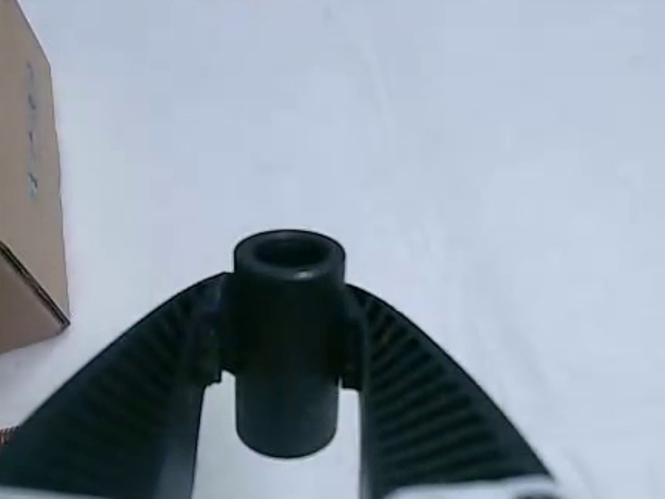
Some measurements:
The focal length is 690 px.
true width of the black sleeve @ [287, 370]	25 mm
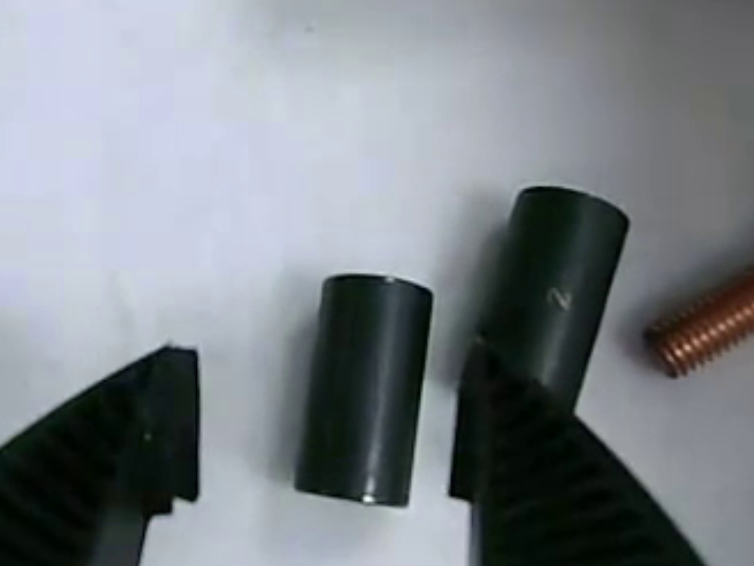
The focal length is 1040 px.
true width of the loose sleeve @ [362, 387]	17 mm
